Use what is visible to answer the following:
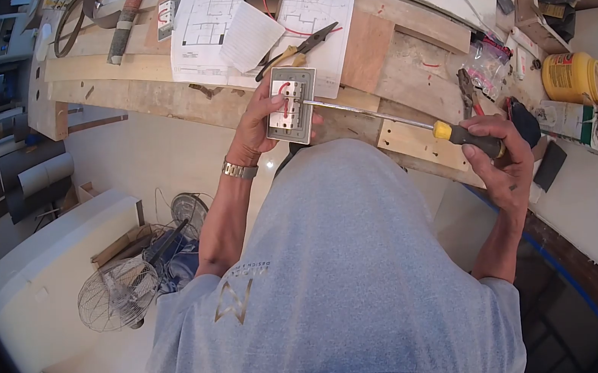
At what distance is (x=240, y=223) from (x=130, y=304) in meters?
0.98

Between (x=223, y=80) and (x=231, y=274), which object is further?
(x=223, y=80)

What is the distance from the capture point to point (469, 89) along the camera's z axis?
37.5 cm

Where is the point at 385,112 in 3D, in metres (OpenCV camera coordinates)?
(0.195, -0.169, 0.485)

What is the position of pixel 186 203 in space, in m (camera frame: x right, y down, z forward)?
(-0.948, 0.157, 1.791)

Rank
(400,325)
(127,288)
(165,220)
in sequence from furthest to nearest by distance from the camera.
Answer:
(165,220) → (127,288) → (400,325)

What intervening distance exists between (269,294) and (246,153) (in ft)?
0.83

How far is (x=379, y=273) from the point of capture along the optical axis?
0.20m

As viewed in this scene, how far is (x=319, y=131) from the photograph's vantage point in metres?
0.53

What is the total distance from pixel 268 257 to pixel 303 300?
0.07 m

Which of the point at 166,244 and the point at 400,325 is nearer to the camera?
the point at 400,325

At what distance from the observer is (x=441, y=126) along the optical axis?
0.24 meters

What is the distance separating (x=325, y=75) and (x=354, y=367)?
0.46m

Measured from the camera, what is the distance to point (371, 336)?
6.16 inches

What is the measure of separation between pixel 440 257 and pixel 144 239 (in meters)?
2.49

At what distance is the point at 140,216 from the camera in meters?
1.97

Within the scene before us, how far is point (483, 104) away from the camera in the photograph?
388 millimetres

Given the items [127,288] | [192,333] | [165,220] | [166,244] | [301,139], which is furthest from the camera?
[165,220]

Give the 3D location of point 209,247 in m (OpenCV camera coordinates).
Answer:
(-0.167, 0.114, 0.399)

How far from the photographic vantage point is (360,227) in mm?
244

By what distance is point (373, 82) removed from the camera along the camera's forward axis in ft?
1.35

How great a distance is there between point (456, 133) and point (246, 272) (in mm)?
292
